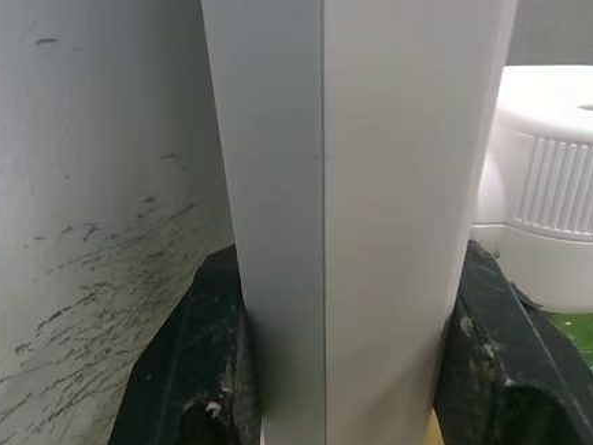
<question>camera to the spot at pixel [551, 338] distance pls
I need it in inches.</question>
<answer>Its depth is about 2.5 in.</answer>
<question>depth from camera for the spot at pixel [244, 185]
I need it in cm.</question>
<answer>Roughly 6.3 cm from the viewpoint.</answer>
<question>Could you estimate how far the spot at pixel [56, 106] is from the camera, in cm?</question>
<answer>7.3 cm, roughly.</answer>
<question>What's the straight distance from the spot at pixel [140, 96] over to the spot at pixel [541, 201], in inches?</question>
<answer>approx 2.6 in</answer>
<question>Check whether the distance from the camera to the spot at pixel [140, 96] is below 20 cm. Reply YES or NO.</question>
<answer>YES.</answer>
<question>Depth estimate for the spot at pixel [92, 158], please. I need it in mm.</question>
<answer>Looks like 80 mm.</answer>
